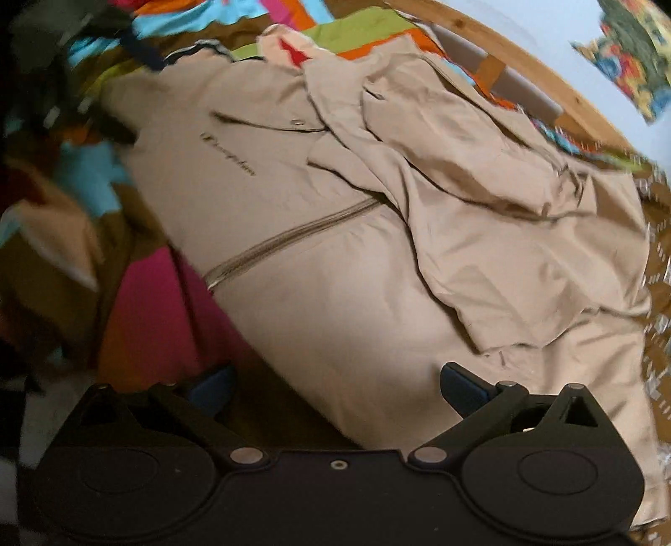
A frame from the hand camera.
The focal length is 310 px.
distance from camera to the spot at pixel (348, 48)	41.9 centimeters.
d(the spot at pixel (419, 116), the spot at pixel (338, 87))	11.3 centimeters.
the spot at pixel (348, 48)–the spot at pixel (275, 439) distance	56.2 centimeters.
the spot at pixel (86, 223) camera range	11.1 centimeters.
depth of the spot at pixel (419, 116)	29.6 centimeters.
